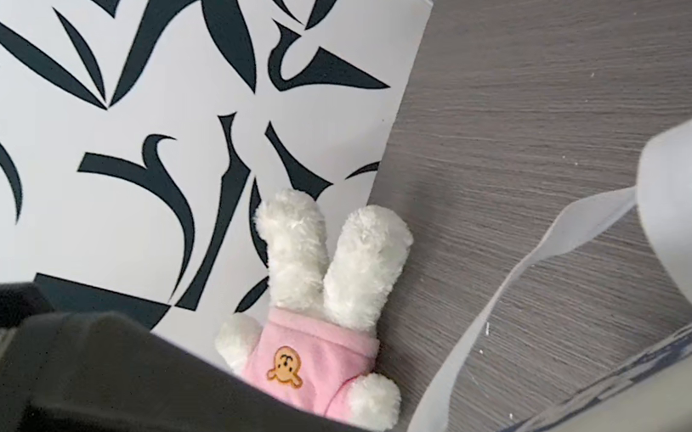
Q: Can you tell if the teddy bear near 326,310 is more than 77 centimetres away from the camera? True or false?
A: false
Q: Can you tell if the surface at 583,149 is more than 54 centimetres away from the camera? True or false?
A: false
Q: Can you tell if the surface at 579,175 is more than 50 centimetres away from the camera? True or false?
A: false
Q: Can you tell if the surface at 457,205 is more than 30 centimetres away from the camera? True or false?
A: true
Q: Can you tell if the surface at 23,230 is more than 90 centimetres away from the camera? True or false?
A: false
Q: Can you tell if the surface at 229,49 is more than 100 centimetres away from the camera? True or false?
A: false
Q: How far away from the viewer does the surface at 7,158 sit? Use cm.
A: 56.5 centimetres
